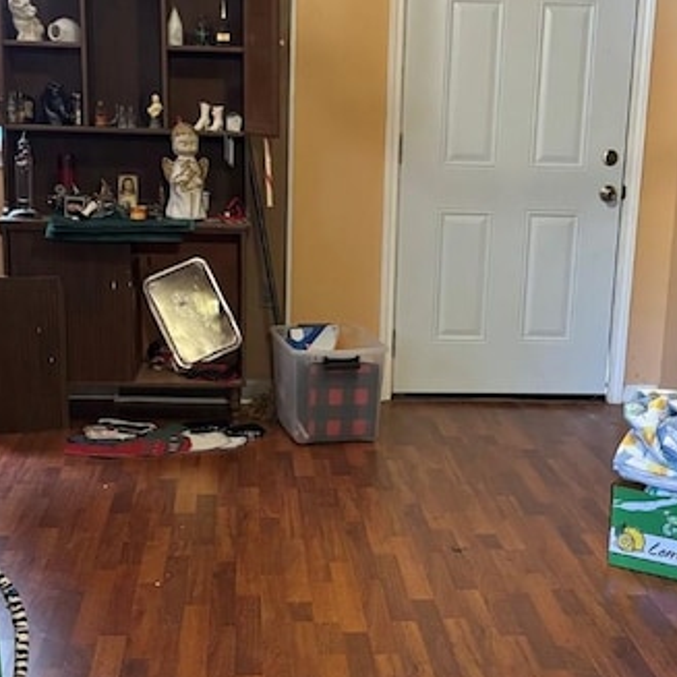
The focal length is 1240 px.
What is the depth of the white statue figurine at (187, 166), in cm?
479.7
